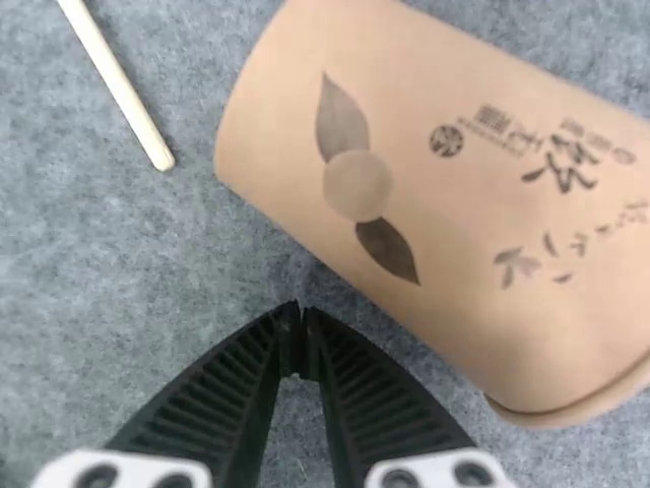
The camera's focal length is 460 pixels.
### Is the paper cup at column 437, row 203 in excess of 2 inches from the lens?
yes

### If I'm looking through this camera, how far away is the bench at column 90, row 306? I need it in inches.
4.9

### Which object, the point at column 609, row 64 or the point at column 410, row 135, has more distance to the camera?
point at column 609, row 64

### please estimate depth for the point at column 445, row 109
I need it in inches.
3.1

